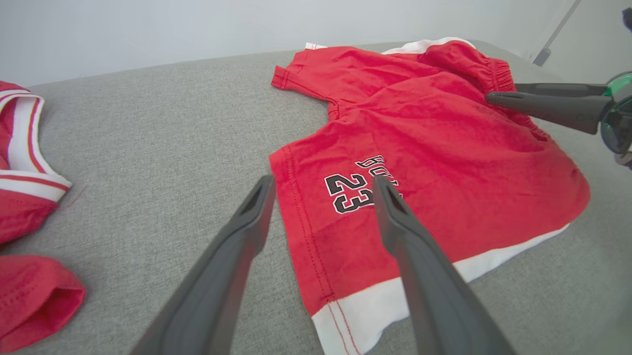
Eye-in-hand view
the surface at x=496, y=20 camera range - 64 cm
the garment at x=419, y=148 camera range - 21 cm
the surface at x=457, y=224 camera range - 18 cm
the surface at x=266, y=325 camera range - 13 cm
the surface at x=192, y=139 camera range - 21 cm
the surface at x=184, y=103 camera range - 24 cm
